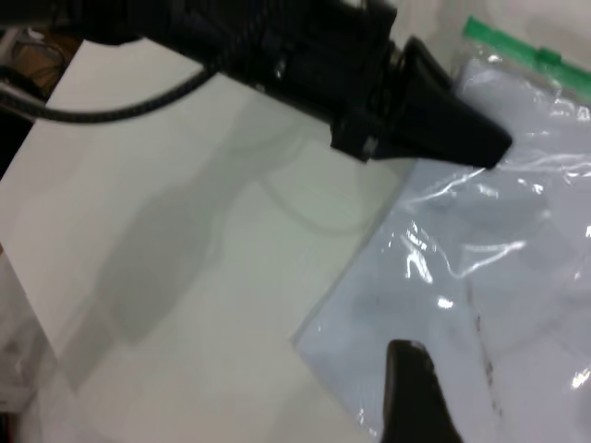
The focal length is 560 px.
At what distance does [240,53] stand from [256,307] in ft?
0.683

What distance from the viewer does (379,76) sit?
0.845 ft

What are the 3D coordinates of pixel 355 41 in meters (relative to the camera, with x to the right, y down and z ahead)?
(0.028, -0.080, 0.245)

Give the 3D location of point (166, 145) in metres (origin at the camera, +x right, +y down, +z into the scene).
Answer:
(-0.115, -0.075, 0.522)

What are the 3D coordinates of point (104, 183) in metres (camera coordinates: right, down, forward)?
(-0.185, -0.043, 0.563)

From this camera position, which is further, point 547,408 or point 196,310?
point 196,310

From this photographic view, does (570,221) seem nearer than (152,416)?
Yes

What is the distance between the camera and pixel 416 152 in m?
0.285

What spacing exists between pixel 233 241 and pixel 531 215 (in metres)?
0.219

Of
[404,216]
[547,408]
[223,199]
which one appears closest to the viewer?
[547,408]

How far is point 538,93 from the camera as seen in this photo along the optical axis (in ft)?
1.025

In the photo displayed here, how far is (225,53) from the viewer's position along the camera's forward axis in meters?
0.246

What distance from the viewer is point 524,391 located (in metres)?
0.286

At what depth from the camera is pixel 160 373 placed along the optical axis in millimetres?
442

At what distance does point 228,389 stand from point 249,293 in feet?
0.228

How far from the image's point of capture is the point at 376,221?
0.367 meters

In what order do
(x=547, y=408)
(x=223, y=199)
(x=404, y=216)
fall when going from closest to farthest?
(x=547, y=408), (x=404, y=216), (x=223, y=199)

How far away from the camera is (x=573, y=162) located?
30.3 centimetres

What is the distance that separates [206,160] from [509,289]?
0.276 metres

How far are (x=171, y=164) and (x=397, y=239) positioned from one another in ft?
0.799

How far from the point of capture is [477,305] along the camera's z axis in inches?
12.29

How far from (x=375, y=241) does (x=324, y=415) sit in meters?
0.114

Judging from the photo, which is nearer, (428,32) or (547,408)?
(547,408)
